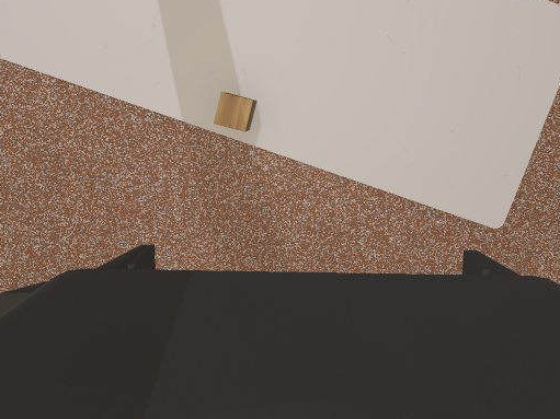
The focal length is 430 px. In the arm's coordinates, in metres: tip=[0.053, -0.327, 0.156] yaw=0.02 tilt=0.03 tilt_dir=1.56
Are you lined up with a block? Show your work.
Block: at (235, 112)
Going straight down, the gripper lands at: (311, 165)
Error right in the picture ≈ -0.063 m
Error up in the picture ≈ 0.047 m
Picture right, in the arm's axes = (cos(yaw), sin(yaw)) = (cos(0.02), sin(0.02)) = (1.000, 0.020)
Picture up, in the arm's axes = (-sin(yaw), cos(yaw)) = (-0.020, 1.000)
Move = error right * picture right + error up * picture up = -0.063 * (1.000, 0.020) + 0.047 * (-0.020, 1.000) = (-0.064, 0.046) m
Target = tip + move = (0.053, -0.327) + (-0.064, 0.046) = (-0.011, -0.281) m
Distance to move = sqrt((-0.064)^2 + 0.046^2) = 0.079 m
Lined up (within 0.02 m)? 0.079 >= 0.02, so no
